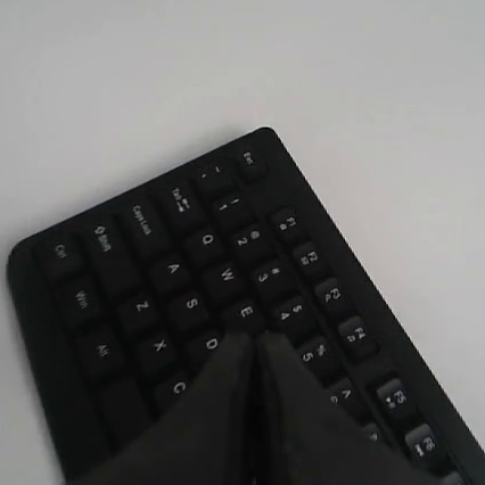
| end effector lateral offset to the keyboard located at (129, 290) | Left: 2.0 inches. |
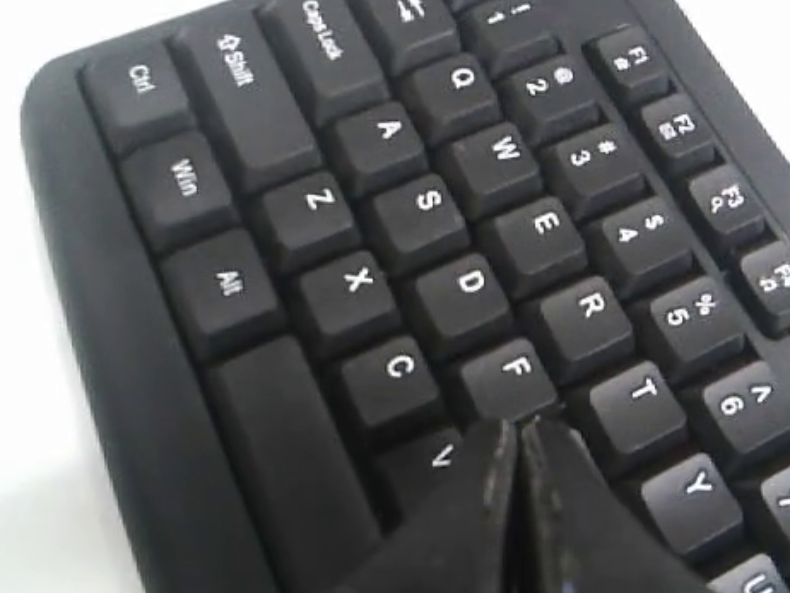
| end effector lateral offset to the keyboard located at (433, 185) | Left: 0.6 inches. |
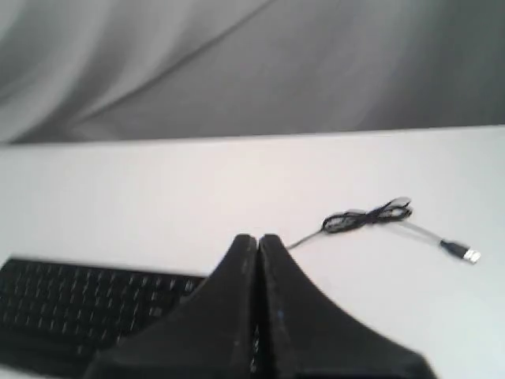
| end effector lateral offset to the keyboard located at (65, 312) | Left: 8.8 inches. |
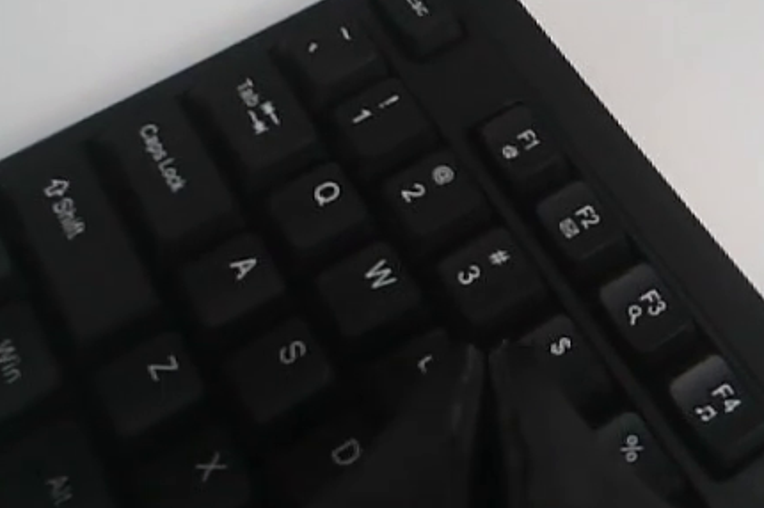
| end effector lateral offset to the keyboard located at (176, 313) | Left: 2.0 inches. |
